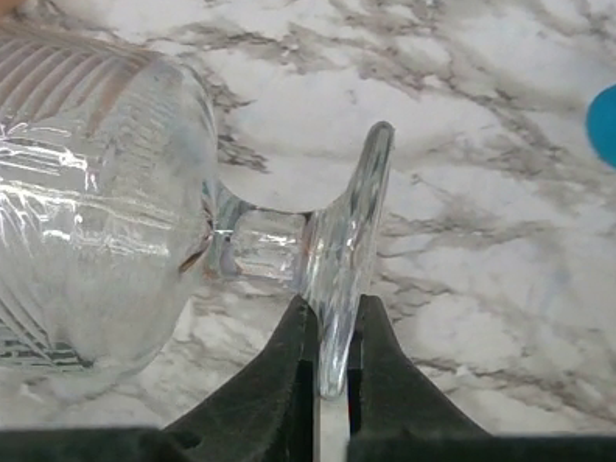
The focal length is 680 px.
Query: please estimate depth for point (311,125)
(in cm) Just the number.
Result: 48.5
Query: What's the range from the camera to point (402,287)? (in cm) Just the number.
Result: 44.1
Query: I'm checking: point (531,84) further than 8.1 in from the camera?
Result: Yes
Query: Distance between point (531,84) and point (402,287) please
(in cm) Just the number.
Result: 17.9
